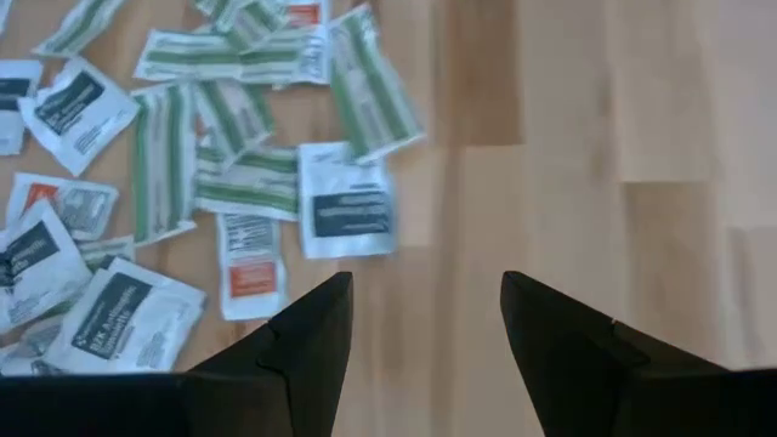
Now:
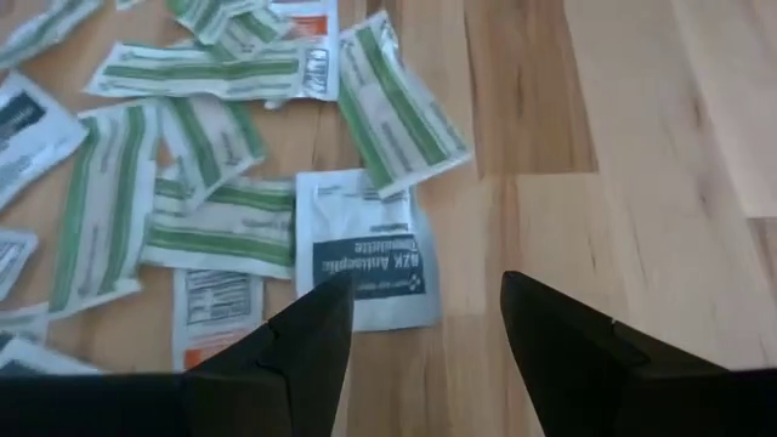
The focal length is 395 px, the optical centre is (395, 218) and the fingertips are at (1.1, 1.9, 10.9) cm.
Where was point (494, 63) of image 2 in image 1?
[452, 52]
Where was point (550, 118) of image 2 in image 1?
[493, 100]
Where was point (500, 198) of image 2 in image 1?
[448, 165]
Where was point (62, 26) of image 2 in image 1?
[106, 10]
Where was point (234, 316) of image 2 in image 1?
[261, 245]
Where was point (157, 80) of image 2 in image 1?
[188, 65]
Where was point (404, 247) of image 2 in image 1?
[375, 199]
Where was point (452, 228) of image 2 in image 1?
[410, 187]
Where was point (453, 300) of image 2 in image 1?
[408, 236]
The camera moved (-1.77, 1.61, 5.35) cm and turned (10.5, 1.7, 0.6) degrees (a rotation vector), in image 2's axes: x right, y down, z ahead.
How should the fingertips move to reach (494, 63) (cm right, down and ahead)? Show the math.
Match in image 1: (452, 52)
Lens distortion: small
Without the rotation = (452, 52) rotated by (-10.5, -1.7, -0.6) degrees = (436, 132)
Shift in y = 132 - 63 = 69 px
Pixels from centre = 132 - 218 = -86 px
Depth = (focal length × move down - pixels from centre × move ahead) / shift = (395 × 1.61 - (-86) × 5.35) / 69 = (635.95 - (-460.1)) / 69 = 1096.05 / 69 = 15.9 cm
Right of the camera = (x - centre x) × depth / focal length = (494 - 395) × 15.9 / 395 = 4.0 cm
Down from the camera = (y - centre y) × depth / focal length = (63 - 218) × 15.9 / 395 = -6.2 cm
From the fingertips = (right, down, depth) - fingertips = (4.0, -6.2, 15.9) - (1.1, 1.9, 10.9) = (2.9, -8.1, 5.0) cm
If I closed now, would that point be between the fingertips? no
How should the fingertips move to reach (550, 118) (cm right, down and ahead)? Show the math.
Match in image 1: (493, 100)
Lens distortion: small
Without the rotation = (493, 100) rotated by (-10.5, -1.7, -0.6) degrees = (476, 175)
Shift in x = 476 - 550 = -74 px
Pixels from centre = 476 - 395 = 81 px
Depth = (focal length × move right - pixels from centre × move ahead) / shift = (395 × (-1.77) - 81 × 5.35) / (-74) = (-699.15 - 433.35) / (-74) = -1132.5 / (-74) = 15.3 cm
Right of the camera = (x - centre x) × depth / focal length = (550 - 395) × 15.3 / 395 = 6.0 cm
Down from the camera = (y - centre y) × depth / focal length = (118 - 218) × 15.3 / 395 = -3.9 cm
From the fingertips = (right, down, depth) - fingertips = (6.0, -3.9, 15.3) - (1.1, 1.9, 10.9) = (4.9, -5.8, 4.4) cm
If I closed now, would that point be between the fingertips? no
